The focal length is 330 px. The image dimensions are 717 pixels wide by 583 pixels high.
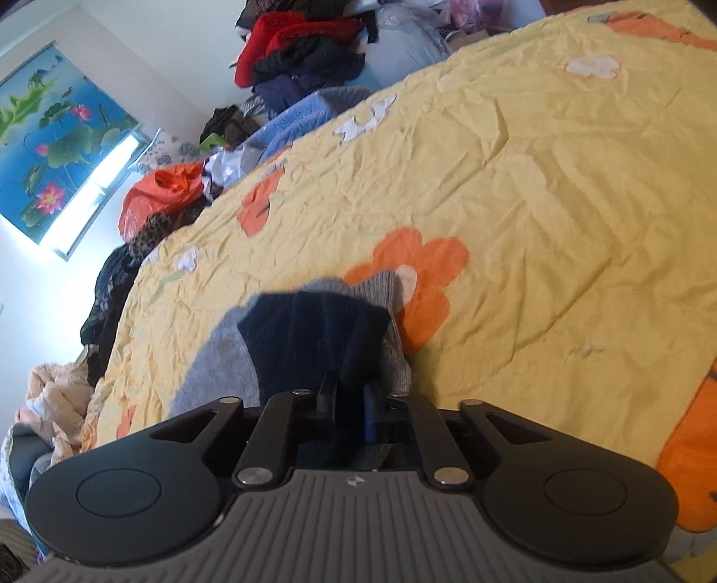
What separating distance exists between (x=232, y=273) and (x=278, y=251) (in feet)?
0.280

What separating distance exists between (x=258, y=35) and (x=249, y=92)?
1.217 m

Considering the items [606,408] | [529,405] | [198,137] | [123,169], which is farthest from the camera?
[198,137]

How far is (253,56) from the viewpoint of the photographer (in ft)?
4.145

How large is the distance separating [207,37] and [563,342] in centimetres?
282.7

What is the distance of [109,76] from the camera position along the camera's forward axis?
1.684 metres

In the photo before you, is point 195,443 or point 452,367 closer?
point 195,443

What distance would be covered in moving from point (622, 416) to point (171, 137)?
2.644 metres

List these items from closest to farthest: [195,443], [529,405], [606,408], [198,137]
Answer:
[195,443] → [606,408] → [529,405] → [198,137]

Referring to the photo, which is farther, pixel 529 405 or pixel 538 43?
pixel 538 43

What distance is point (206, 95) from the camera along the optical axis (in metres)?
2.252

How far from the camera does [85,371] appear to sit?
2.157ft

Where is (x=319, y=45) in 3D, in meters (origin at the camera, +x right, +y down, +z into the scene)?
(-0.156, -1.151, 1.181)

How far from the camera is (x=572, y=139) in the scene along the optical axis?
174mm

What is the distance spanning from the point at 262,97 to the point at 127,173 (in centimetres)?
130.8

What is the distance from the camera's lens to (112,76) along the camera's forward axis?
1.706 meters

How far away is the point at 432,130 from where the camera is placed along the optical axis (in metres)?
0.284

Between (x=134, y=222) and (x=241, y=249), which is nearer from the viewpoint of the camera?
(x=241, y=249)

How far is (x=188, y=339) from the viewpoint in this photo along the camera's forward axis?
37.3cm

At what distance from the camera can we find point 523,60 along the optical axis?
25.8 cm

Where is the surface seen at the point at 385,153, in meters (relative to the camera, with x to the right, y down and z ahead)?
(0.031, -0.149, 0.314)

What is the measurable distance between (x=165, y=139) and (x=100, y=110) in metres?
0.698

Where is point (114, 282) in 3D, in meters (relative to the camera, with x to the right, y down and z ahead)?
(-0.776, -0.058, 0.882)
